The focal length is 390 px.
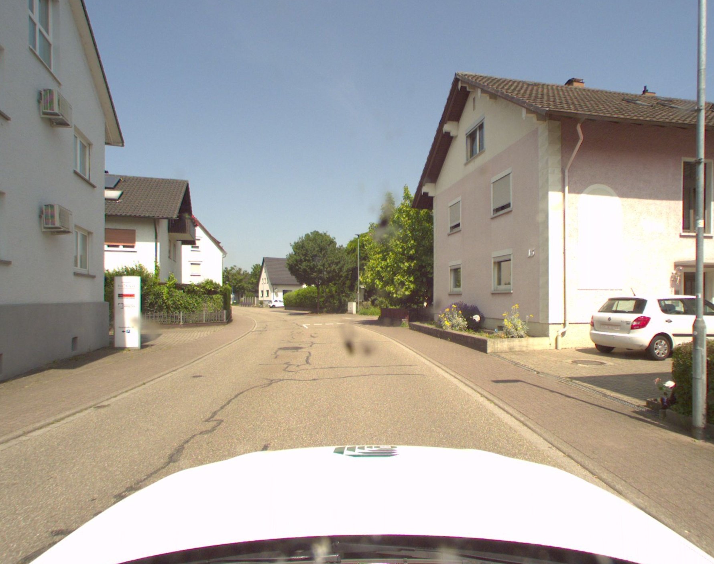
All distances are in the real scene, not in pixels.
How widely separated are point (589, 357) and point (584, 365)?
1.30 metres

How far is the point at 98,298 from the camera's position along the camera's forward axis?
497 inches

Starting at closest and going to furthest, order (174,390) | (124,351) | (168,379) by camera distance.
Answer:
(174,390)
(168,379)
(124,351)

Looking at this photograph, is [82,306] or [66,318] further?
[82,306]

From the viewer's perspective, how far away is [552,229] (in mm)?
10967

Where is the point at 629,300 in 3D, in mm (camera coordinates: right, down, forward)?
(6563, 461, 9284)

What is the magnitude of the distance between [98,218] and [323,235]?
2563cm

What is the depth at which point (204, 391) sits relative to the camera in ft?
22.5

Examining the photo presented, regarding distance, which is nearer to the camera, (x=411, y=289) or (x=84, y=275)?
(x=84, y=275)

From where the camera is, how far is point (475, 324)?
14184 mm

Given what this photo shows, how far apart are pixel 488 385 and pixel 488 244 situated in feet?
27.5

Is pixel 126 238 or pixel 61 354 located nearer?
pixel 61 354

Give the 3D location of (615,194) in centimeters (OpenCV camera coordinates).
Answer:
(756, -252, 1140)

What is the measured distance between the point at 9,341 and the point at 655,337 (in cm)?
1346

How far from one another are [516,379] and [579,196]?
677 cm

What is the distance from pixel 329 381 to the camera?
24.3ft

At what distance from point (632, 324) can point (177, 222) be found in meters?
27.3

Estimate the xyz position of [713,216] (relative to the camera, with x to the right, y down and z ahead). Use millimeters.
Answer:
(11059, -1997, 12044)

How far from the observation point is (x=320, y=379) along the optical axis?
764 centimetres

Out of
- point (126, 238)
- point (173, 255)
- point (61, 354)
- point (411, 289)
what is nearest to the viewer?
point (61, 354)

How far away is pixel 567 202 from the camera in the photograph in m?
11.0

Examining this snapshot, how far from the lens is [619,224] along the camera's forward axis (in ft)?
37.3

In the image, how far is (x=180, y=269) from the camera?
1336 inches
